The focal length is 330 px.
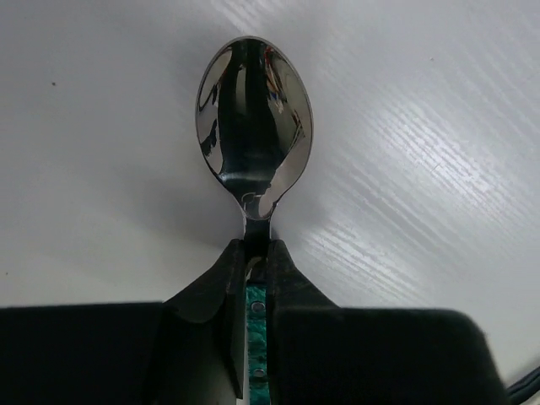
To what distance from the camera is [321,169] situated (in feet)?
0.441

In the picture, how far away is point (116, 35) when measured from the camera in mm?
115

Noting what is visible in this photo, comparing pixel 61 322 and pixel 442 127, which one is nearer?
pixel 61 322

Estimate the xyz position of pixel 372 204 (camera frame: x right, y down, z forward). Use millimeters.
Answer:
(43, -1, 141)

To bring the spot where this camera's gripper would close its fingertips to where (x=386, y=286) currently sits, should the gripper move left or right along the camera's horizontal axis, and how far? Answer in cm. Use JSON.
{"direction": "right", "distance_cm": 6.0}

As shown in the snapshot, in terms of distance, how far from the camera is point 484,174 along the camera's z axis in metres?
0.135

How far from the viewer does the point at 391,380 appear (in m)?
0.029

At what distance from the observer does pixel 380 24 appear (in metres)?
0.113

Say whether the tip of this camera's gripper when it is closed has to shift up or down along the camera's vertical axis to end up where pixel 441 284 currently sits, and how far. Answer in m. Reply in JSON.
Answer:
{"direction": "down", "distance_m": 0.021}

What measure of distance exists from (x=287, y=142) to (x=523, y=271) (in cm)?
13.3

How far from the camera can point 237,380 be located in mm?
85

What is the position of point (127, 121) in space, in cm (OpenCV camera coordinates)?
(-5.6, -3.3, 12.7)

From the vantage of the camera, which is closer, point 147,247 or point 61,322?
point 61,322

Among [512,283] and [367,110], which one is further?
[512,283]

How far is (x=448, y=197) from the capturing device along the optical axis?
139mm

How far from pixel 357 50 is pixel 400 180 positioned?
54 millimetres

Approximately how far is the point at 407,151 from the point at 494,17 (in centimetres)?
5.2

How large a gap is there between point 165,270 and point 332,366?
0.138 m

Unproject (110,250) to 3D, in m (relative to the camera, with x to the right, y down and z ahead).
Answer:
(-0.074, 0.020, 0.151)

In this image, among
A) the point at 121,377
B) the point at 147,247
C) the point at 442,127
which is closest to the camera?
the point at 121,377

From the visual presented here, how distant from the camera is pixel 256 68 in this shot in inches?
4.06

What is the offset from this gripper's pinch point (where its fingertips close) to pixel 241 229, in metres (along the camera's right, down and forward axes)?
(-0.008, -0.007, -0.004)

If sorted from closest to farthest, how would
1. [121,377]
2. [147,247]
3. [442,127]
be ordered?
1. [121,377]
2. [442,127]
3. [147,247]

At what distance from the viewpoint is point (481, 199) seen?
139 mm

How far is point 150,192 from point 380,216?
99 millimetres

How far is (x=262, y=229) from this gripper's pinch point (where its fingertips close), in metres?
0.020

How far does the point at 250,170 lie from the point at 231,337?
0.057 m
